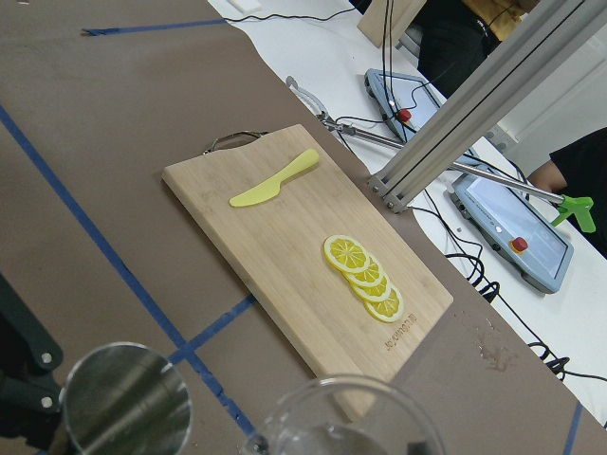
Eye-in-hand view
How far does the camera sit from the spot at (291, 134)? In meters, please. Answer in a sentence. -> The distance from the camera to the spot at (291, 134) is 0.615 m.
I want the one farther from the camera, the spot at (72, 214) or the spot at (108, 130). Answer in a sentence. -> In terms of distance to the camera, between the spot at (72, 214) and the spot at (108, 130) the larger belongs to the spot at (108, 130).
The spot at (395, 169) further away than the spot at (171, 262)? Return a boolean. -> True
What's the distance to the spot at (205, 426) from the camera position? In meters, please. Answer in a sentence. -> Relative to the camera, the spot at (205, 426) sits at a depth of 0.368 m.
Distance of the spot at (516, 53) from the lens? In meters, please. Answer in a sentence. -> From where the picture was taken, the spot at (516, 53) is about 0.474 m away.
Please give distance of the spot at (72, 214) from the spot at (291, 134). In meters, please. Answer in a sentence. -> Going straight from the spot at (72, 214) to the spot at (291, 134) covers 0.307 m.
